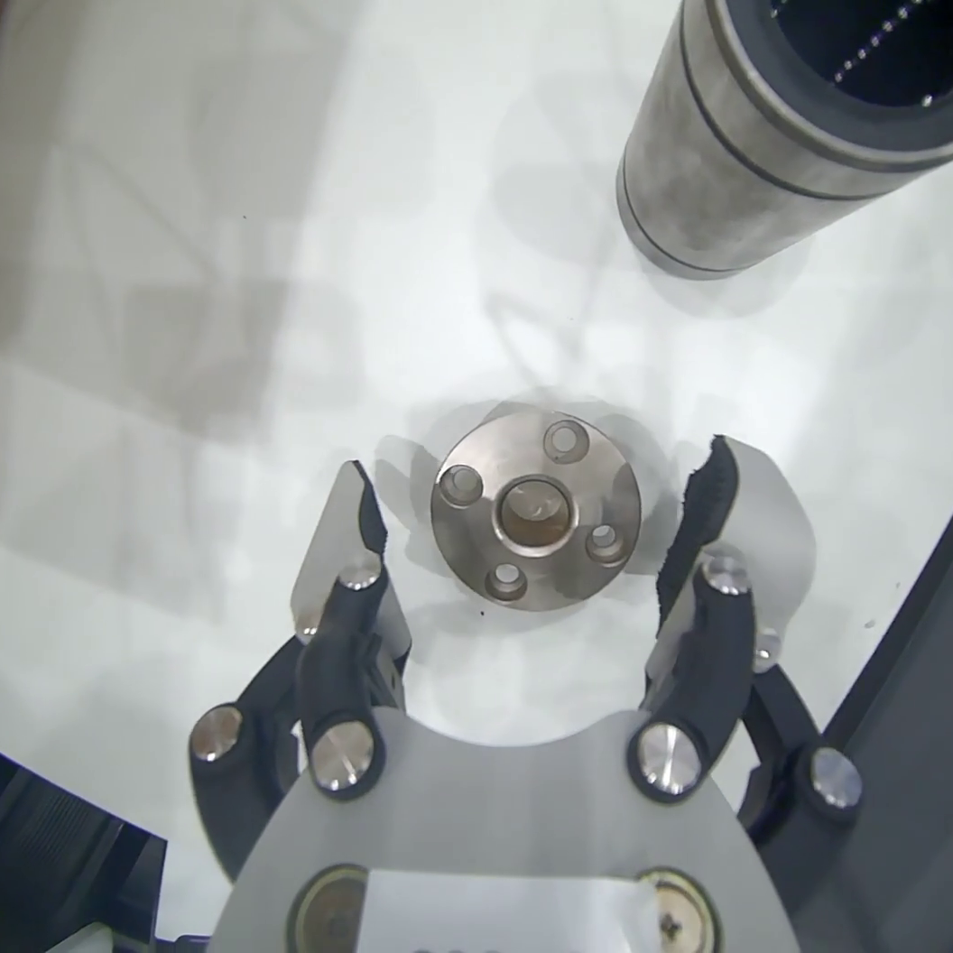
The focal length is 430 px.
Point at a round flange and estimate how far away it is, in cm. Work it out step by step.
Pixel: (533, 517)
Edge pixels: (464, 438), (607, 582)
Span in the image = sqrt((607 - 464)^2 + (582 - 438)^2) = 203 px
Actual span ≈ 5.2 cm
Distance = focal length * actual span / span in the image = 430 * 5.2 / 203 = 11.0 cm
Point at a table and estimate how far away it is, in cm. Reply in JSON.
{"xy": [186, 271], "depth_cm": 12.7}
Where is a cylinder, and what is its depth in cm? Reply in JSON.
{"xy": [758, 144], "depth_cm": 6.1}
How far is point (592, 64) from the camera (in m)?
0.111
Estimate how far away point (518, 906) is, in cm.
4.4
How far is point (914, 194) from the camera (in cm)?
11.2
